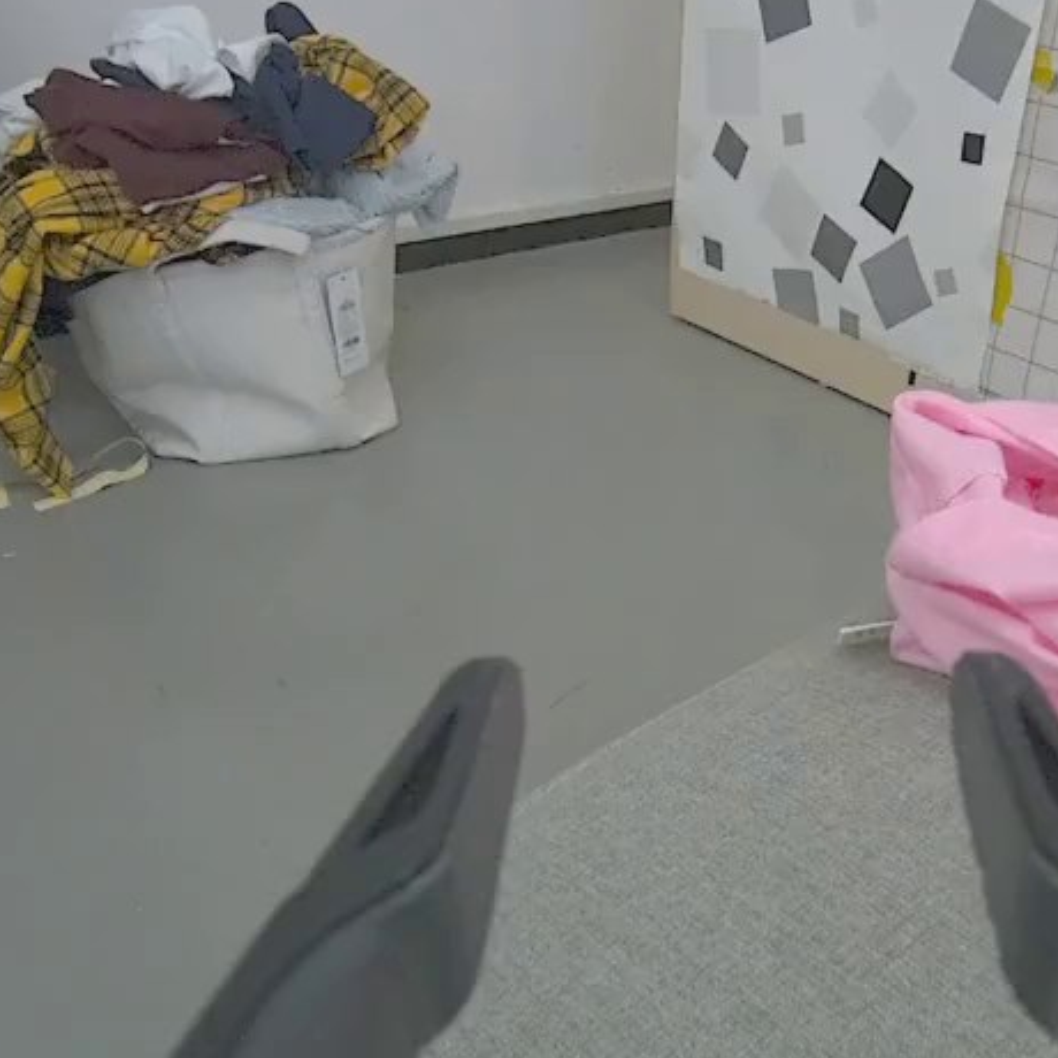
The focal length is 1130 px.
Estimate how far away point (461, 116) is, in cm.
177.3
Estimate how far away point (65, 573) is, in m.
1.15
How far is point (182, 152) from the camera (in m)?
1.08
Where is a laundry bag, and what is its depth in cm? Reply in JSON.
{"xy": [231, 350], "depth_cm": 122.2}
